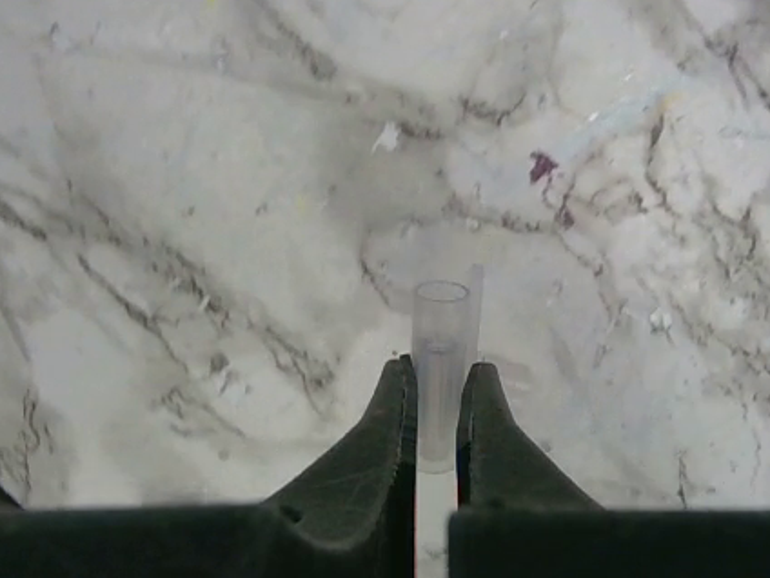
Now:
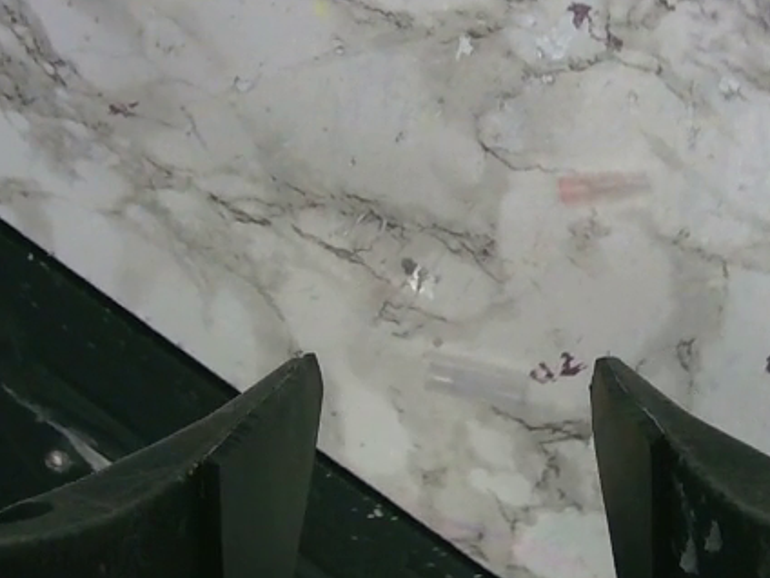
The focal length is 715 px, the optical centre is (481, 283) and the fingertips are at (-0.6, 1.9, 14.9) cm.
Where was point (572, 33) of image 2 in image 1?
[524, 185]
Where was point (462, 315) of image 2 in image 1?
[264, 437]
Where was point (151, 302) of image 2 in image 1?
out of view
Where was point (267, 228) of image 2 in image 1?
[40, 242]
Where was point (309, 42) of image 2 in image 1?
[181, 30]
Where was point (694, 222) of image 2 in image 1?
[561, 439]
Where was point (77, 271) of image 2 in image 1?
out of view
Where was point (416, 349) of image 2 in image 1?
[194, 453]
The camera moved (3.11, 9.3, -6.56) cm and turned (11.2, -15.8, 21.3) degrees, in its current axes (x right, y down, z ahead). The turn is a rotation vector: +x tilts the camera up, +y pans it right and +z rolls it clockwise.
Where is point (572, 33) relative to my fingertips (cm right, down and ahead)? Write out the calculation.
Match in image 1: (524, 185)
Lens distortion: small
Without the rotation = (524, 185) rotated by (-11.2, 15.8, -21.3) degrees = (710, 275)
Parallax in y = 275 - 33 = 242 px
Pixels from centre = 275 - 283 = -8 px
Depth = (focal length × move down - pixels from centre × move ahead) / parallax = (715 × 9.3 - (-8) × (-6.56)) / 242 = (6649.5 - 52.48) / 242 = 6597.02 / 242 = 27.3 cm
Right of the camera = (x - centre x) × depth / focal length = (572 - 481) × 27.3 / 715 = 3.5 cm
Down from the camera = (y - centre y) × depth / focal length = (33 - 283) × 27.3 / 715 = -9.5 cm
From the fingertips = (right, down, depth) - fingertips = (3.5, -9.5, 27.3) - (-0.6, 1.9, 14.9) = (4.1, -11.4, 12.4) cm
Between the fingers? no
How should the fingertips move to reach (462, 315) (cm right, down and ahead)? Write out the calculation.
Match in image 1: (264, 437)
Lens distortion: small
Without the rotation = (264, 437) rotated by (-11.2, 15.8, -21.3) degrees = (555, 617)
Parallax in y = 617 - 315 = 302 px
Pixels from centre = 617 - 283 = 334 px
Depth = (focal length × move down - pixels from centre × move ahead) / parallax = (715 × 9.3 - 334 × (-6.56)) / 302 = (6649.5 - (-2191.04)) / 302 = 8840.54 / 302 = 29.3 cm
Right of the camera = (x - centre x) × depth / focal length = (462 - 481) × 29.3 / 715 = -0.8 cm
Down from the camera = (y - centre y) × depth / focal length = (315 - 283) × 29.3 / 715 = 1.3 cm
From the fingertips = (right, down, depth) - fingertips = (-0.8, 1.3, 29.3) - (-0.6, 1.9, 14.9) = (-0.2, -0.6, 14.4) cm
Between the fingers? no
